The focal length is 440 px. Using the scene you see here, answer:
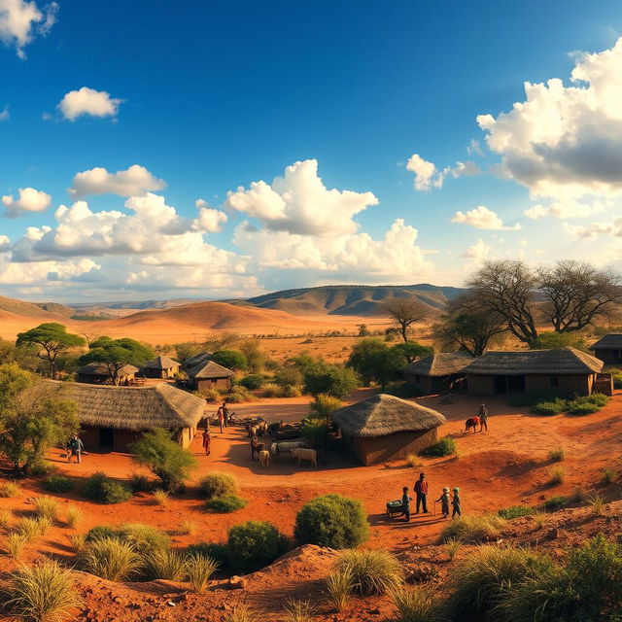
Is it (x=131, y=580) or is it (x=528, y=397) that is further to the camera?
(x=528, y=397)

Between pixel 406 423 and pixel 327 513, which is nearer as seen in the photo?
pixel 327 513

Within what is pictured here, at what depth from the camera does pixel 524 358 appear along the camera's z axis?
28.5 meters

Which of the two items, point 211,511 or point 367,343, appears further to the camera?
point 367,343

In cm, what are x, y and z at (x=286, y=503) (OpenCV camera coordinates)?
(-83, 647, 1474)

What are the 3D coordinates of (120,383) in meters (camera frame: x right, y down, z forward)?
(-16.34, 6.20, 37.59)

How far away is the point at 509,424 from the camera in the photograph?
22922 millimetres

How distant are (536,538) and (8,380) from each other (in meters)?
16.5

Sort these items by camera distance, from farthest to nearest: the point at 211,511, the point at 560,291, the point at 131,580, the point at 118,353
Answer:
the point at 560,291 > the point at 118,353 > the point at 211,511 > the point at 131,580

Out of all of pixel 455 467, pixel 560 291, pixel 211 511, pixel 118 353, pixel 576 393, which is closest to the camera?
pixel 211 511

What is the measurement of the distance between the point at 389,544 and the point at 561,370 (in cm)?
2030

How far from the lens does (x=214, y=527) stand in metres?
12.8

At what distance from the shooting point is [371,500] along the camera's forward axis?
49.1 ft

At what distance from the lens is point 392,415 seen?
752 inches

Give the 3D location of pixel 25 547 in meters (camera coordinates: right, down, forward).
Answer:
(-6.06, 5.03, 9.34)

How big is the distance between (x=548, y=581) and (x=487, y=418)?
68.0 feet

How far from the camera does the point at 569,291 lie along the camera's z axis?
40594mm

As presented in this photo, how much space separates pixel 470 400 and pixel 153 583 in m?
24.6

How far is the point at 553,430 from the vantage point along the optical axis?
21.3 m

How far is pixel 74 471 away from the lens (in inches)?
658

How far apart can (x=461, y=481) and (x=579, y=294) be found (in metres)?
31.7

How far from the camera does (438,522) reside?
1296 cm

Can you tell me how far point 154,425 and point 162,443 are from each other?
3.89 m
